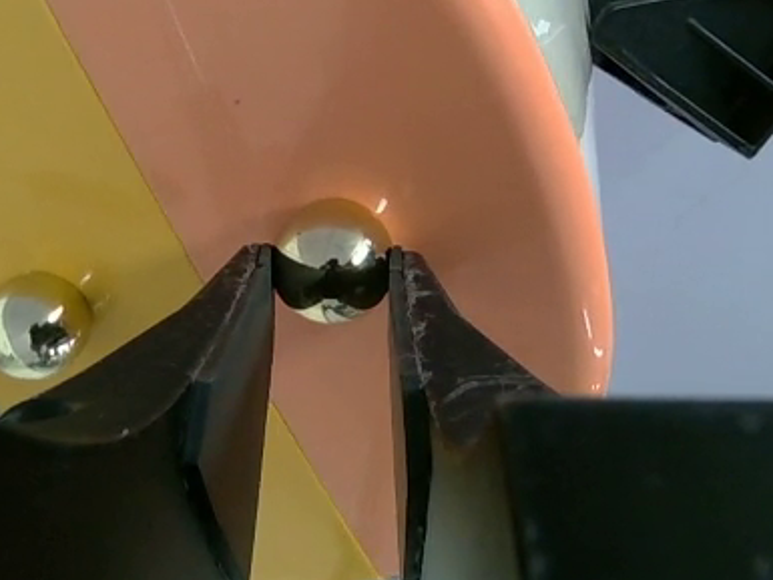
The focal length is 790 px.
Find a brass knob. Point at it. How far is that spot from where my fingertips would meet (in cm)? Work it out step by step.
Where the fingertips would meet: at (332, 265), depth ≈ 14.9 cm
Brass knob: at (35, 324), depth ≈ 16.7 cm
Ahead = object depth − fingertip depth = 16.7 − 14.9 = 1.8 cm
Right of the fingertips ≈ -6.4 cm
Down from the fingertips ≈ 1.5 cm
Total distance = √(ahead² + right² + down²) = √(1.8² + (-6.4)² + 1.5²) = 6.8 cm
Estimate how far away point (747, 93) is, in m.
0.273
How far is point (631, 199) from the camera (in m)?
0.620
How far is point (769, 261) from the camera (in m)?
0.615
